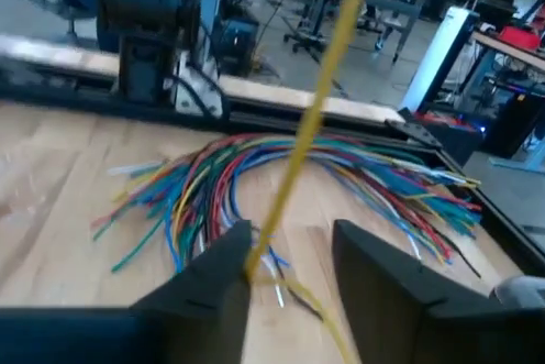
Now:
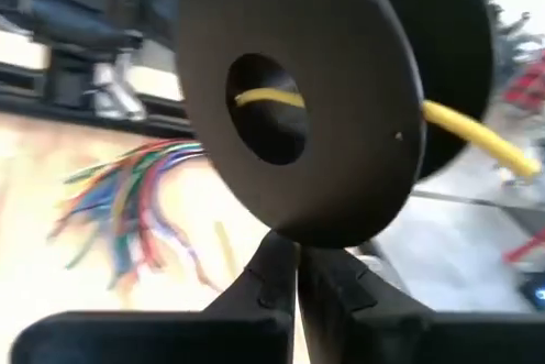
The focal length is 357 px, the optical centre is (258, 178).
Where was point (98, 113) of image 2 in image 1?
[177, 110]
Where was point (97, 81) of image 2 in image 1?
[172, 72]
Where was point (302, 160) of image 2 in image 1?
moved
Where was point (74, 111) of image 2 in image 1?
[151, 108]
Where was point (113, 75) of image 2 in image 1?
[191, 66]
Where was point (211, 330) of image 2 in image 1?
on the gripper
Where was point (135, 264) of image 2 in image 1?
hidden
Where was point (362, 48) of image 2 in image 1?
moved
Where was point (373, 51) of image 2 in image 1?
moved
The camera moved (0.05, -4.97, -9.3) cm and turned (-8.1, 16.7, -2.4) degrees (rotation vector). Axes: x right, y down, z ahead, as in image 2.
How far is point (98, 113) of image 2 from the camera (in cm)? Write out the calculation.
Match in image 1: (177, 110)
Lens distortion: small
Corrected for the turn = (177, 110) rotated by (8.1, -16.7, 2.4) degrees = (54, 37)
Parallax in y = 37 - 113 = -76 px
Pixels from centre = 37 - 178 = -141 px
Depth = (focal length * move down - pixels from centre * move ahead) / parallax = (357 * (-4.97) - (-141) * (-9.3)) / (-76) = (-1774.29 - 1311.3) / (-76) = -3085.59 / (-76) = 40.6 cm
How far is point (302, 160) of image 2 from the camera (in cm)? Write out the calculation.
Match in image 1: it moved, so can't triangulate
Depth: about 7.6 cm
